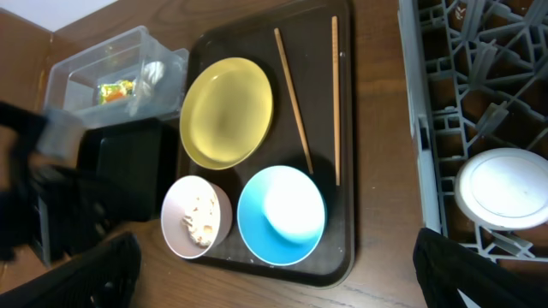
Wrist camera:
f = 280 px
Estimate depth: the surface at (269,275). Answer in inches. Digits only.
14.8
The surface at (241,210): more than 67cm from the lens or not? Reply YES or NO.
NO
